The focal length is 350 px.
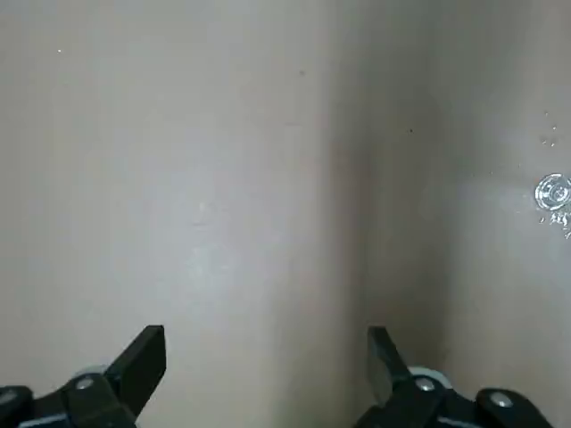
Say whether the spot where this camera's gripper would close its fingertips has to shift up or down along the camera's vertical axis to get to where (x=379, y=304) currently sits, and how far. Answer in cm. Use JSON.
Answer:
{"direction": "down", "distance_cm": 9.7}

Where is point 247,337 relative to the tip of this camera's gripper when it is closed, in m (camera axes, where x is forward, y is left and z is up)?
(0.451, 0.061, -0.158)

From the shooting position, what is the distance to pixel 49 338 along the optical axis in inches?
23.84

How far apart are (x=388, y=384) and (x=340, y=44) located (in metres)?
0.508

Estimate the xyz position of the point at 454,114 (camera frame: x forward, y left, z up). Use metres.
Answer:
(0.530, -0.258, 0.161)

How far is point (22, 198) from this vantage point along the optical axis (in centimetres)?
55.5

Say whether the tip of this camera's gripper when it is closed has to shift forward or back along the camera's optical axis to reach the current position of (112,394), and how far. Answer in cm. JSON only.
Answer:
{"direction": "back", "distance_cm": 6.1}

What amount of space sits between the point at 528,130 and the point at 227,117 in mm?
468

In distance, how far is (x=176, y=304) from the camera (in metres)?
0.594

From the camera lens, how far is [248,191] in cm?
55.4

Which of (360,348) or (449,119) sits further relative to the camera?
(360,348)

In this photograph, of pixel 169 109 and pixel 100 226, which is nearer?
pixel 169 109

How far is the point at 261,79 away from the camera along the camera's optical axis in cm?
51.9

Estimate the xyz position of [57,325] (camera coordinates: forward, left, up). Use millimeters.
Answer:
(601, 402, -188)

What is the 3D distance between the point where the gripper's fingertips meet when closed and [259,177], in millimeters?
412

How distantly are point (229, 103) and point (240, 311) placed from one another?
34.3cm

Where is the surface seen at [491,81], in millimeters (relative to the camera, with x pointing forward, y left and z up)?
(520, -309, 209)

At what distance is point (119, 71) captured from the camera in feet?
1.692

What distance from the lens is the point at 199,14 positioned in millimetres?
500

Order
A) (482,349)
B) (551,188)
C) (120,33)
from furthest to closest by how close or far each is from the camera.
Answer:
(482,349), (551,188), (120,33)

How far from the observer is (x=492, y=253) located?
0.577m

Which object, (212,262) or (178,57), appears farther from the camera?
(212,262)

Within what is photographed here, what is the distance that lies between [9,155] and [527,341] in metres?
0.925

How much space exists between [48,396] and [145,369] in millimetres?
31

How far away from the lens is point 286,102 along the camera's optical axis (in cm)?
52.6

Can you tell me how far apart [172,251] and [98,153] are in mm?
192

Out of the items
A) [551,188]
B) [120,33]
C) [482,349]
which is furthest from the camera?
[482,349]
